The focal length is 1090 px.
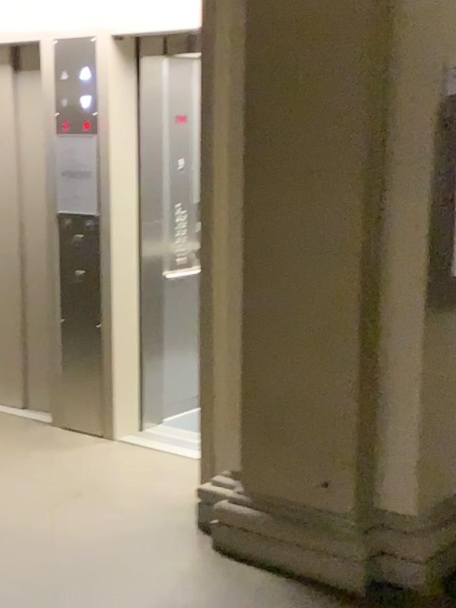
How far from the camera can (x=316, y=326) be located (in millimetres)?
4123

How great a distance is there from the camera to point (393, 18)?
12.6ft

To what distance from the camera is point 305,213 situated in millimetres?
4089

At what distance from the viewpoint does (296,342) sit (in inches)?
165

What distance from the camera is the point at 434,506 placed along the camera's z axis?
429 cm

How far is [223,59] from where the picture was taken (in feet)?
14.3

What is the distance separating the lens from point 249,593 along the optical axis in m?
4.04

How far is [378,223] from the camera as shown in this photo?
398cm
